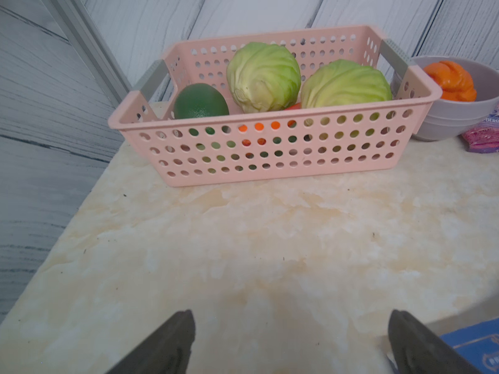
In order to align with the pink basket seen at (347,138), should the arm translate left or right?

right

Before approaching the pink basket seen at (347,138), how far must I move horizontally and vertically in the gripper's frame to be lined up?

right by 6.4 centimeters; up by 3.9 centimeters

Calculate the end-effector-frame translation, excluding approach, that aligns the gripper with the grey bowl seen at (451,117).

right by 18.1 centimeters; up by 5.2 centimeters

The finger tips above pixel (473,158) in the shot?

no

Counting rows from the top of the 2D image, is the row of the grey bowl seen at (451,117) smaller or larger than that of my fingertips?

smaller

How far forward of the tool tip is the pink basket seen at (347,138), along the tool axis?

about 13.6 centimeters

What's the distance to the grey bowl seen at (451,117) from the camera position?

about 22.1 centimeters

